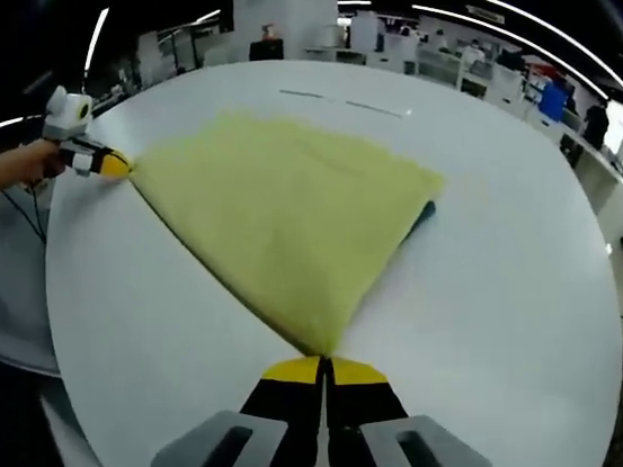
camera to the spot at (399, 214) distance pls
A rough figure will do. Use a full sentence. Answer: The estimated depth of the spot at (399, 214) from the camera is 7 in.
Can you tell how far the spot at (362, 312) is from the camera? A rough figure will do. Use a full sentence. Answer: Looking through the camera, the spot at (362, 312) is about 5 in away.
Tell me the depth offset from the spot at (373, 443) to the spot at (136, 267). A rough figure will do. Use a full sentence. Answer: The depth offset of the spot at (136, 267) relative to the spot at (373, 443) is 5 in.
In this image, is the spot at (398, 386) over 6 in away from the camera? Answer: no
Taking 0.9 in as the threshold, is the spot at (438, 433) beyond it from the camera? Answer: yes
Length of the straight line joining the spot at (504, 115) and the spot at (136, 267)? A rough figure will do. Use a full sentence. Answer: The straight-line distance between the spot at (504, 115) and the spot at (136, 267) is 38 in.
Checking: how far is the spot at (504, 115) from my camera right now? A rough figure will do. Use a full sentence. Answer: The range from the camera to the spot at (504, 115) is 21 in.
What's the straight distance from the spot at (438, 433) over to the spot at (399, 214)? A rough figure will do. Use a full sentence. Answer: The direct distance between the spot at (438, 433) and the spot at (399, 214) works out to 6 in.
